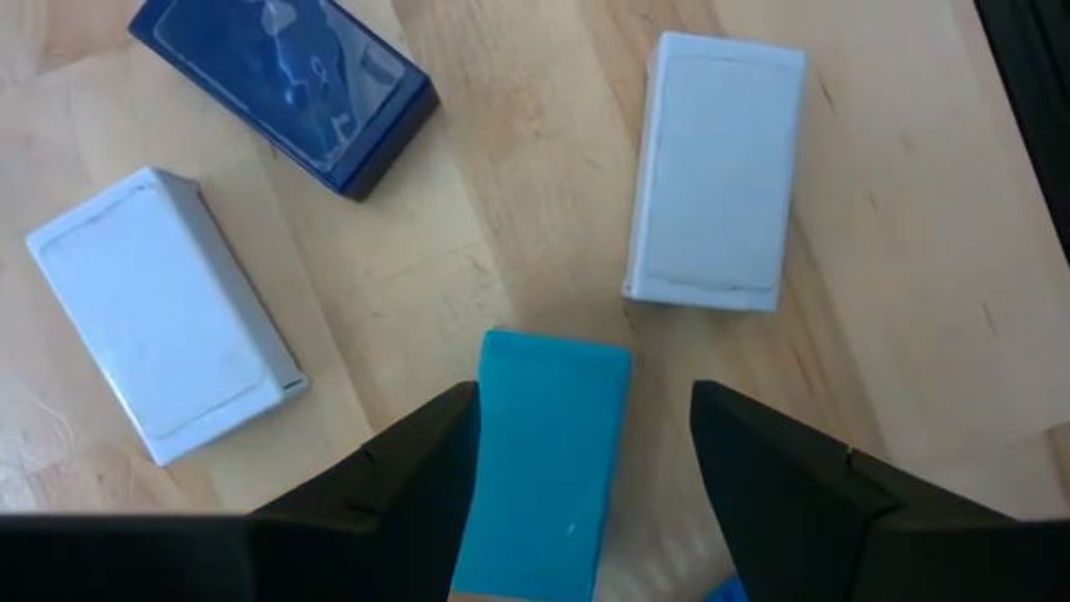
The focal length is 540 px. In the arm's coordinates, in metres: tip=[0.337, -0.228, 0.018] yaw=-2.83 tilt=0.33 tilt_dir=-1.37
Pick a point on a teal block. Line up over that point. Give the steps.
Teal block: pixel (552, 378)
Going straight down, the gripper lands at: (581, 388)
Offset right in the picture ≈ -0.007 m
Offset up in the picture ≈ 0.002 m
Picture right, in the arm's axes = (cos(yaw), sin(yaw)) = (cos(-2.83), sin(-2.83)) = (-0.952, -0.307)
Picture up, in the arm's axes = (-sin(yaw), cos(yaw)) = (0.307, -0.952)
Move = offset right × picture right + offset up × picture up = -0.007 × (-0.952, -0.307) + 0.002 × (0.307, -0.952) = (0.007, 0.000) m
New position = tip + move = (0.337, -0.228) + (0.007, 0.000) = (0.344, -0.228) m
Length of the move = √(0.007² + 0.000²) = 0.007 m
Already lined up (within 0.02 m)? 0.007 < 0.02, so yes
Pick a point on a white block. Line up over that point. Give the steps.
White block: pixel (136, 260)
Going straight down, the gripper lands at: (581, 388)
Offset right in the picture ≈ -0.102 m
Offset up in the picture ≈ 0.030 m
Picture right, in the arm's axes = (cos(yaw), sin(yaw)) = (cos(-2.83), sin(-2.83)) = (-0.952, -0.307)
Picture up, in the arm's axes = (-sin(yaw), cos(yaw)) = (0.307, -0.952)
Move = offset right × picture right + offset up × picture up = -0.102 × (-0.952, -0.307) + 0.030 × (0.307, -0.952) = (0.106, 0.003) m
New position = tip + move = (0.337, -0.228) + (0.106, 0.003) = (0.443, -0.225) m
Length of the move = √(0.106² + 0.003²) = 0.106 m
Already lined up (within 0.02 m)? 0.106 ≥ 0.02, so no
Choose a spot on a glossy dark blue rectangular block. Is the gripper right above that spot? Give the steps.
Glossy dark blue rectangular block: pixel (285, 57)
Going straight down, the gripper lands at: (581, 388)
Offset right in the picture ≈ -0.067 m
Offset up in the picture ≈ 0.075 m
Picture right, in the arm's axes = (cos(yaw), sin(yaw)) = (cos(-2.83), sin(-2.83)) = (-0.952, -0.307)
Picture up, in the arm's axes = (-sin(yaw), cos(yaw)) = (0.307, -0.952)
Move = offset right × picture right + offset up × picture up = -0.067 × (-0.952, -0.307) + 0.075 × (0.307, -0.952) = (0.087, -0.051) m
New position = tip + move = (0.337, -0.228) + (0.087, -0.051) = (0.424, -0.279) m
Length of the move = √(0.087² + (-0.051)²) = 0.101 m
Lined up (within 0.02 m)? 0.101 ≥ 0.02, so no
